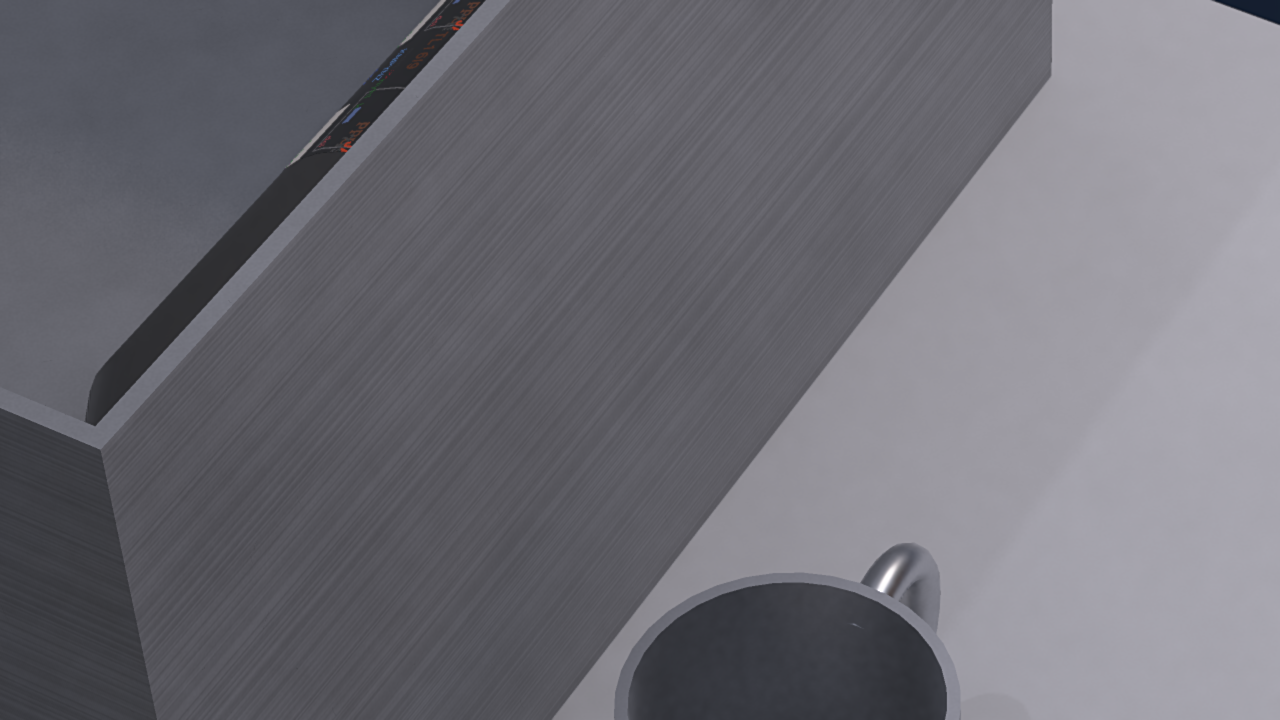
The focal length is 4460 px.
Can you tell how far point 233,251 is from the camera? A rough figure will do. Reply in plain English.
Point 233,251 sits about 109 centimeters away.
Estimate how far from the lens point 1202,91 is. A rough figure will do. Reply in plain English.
Roughly 124 centimeters.
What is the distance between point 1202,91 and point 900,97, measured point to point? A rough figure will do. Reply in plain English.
Around 12 centimeters, point to point.
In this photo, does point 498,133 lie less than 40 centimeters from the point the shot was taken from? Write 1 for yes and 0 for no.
0
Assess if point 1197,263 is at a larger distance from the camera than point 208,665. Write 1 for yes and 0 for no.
1
